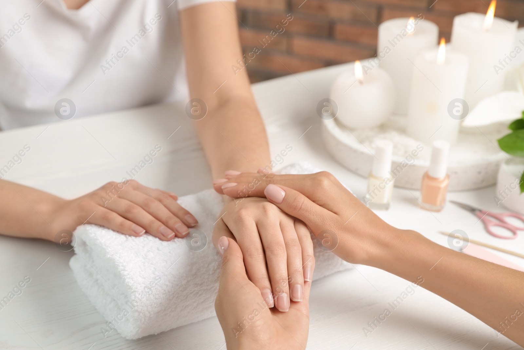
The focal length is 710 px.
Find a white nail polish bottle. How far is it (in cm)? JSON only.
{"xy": [380, 178], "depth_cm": 95.1}
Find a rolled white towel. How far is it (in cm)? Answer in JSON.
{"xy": [161, 271], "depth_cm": 79.5}
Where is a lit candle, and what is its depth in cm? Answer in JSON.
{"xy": [435, 94], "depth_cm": 99.6}
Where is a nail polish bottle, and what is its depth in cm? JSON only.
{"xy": [436, 178], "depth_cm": 94.3}
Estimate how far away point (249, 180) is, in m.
0.891
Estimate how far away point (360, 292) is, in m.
0.851
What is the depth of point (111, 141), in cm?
108.9
